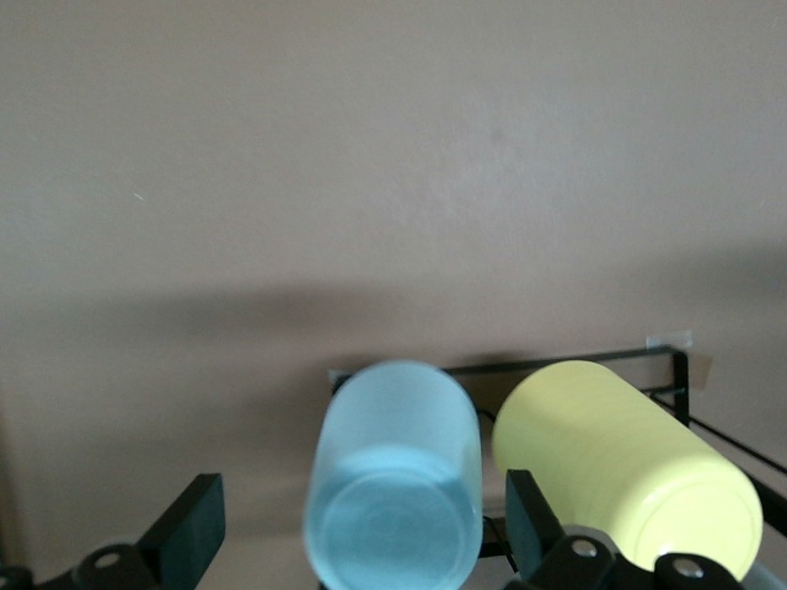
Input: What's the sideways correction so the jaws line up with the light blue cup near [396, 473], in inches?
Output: Right by 0.4in.
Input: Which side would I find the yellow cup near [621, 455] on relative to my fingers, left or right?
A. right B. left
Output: A
